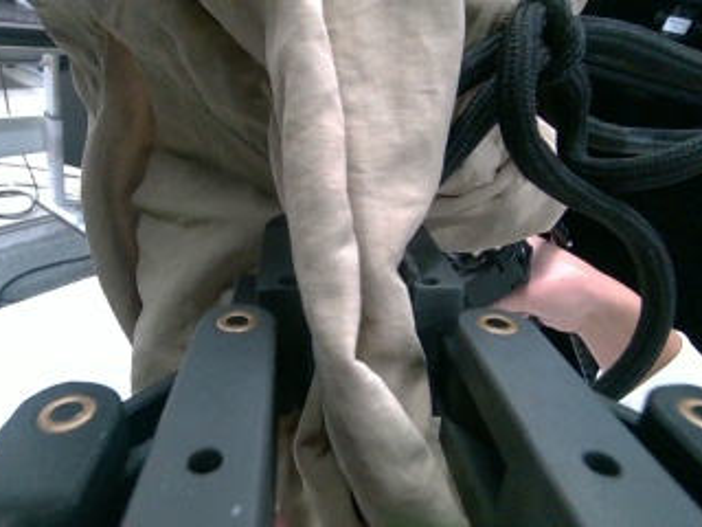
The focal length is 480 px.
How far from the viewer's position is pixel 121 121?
0.10 metres

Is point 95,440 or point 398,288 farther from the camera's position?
point 398,288

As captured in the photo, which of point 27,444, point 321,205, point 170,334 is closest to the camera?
point 27,444

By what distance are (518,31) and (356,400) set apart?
0.07 m

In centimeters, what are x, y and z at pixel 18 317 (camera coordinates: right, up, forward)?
(-35.3, -5.7, 47.1)

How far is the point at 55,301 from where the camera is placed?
0.51 m

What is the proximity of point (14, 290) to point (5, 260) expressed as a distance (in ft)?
0.64

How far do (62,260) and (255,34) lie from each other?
1.86m

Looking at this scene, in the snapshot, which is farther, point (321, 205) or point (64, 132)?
point (64, 132)

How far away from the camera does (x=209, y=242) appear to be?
0.10 metres

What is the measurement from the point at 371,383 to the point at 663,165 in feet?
0.25

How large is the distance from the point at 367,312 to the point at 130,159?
0.239 ft

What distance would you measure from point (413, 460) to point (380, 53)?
6.4 centimetres

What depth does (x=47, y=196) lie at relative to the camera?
1900 mm

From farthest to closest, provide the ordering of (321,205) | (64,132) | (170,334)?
(64,132)
(170,334)
(321,205)

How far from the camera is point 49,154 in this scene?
1840mm

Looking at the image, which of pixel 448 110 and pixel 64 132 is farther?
pixel 64 132

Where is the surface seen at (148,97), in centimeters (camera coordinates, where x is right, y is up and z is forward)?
(-4.6, 3.8, 10.4)

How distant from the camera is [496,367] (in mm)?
66

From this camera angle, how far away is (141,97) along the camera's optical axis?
10.4cm

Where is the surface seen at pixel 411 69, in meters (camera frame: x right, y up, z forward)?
(0.010, 0.033, 0.081)

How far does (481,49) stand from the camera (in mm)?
91

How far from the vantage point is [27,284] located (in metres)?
1.47
